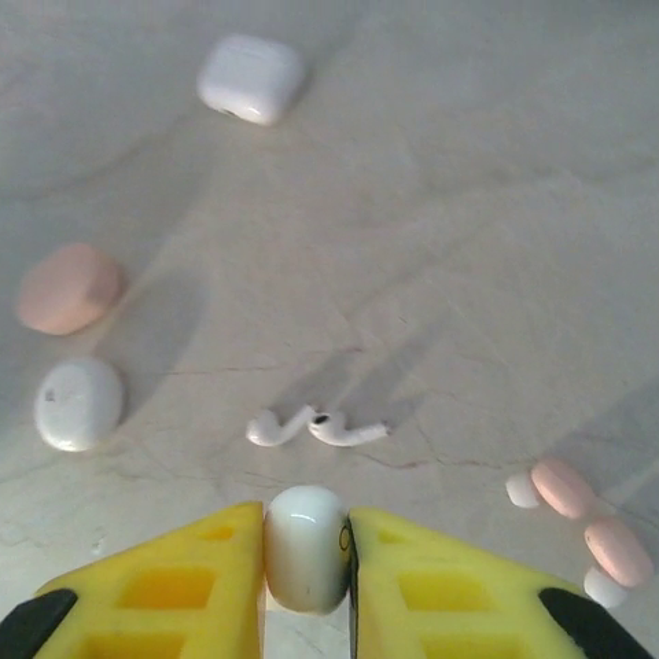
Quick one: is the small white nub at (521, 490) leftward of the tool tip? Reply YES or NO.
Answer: NO
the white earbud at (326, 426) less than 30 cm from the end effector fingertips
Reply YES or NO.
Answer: YES
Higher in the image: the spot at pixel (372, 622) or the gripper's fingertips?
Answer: the gripper's fingertips
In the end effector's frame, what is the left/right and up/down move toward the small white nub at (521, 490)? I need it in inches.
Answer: right 3.1 / down 2.6
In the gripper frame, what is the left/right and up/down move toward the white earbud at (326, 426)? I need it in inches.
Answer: right 0.3 / down 2.3
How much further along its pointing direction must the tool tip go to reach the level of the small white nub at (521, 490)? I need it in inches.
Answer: 3.3
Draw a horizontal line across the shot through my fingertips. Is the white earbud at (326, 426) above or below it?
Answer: above
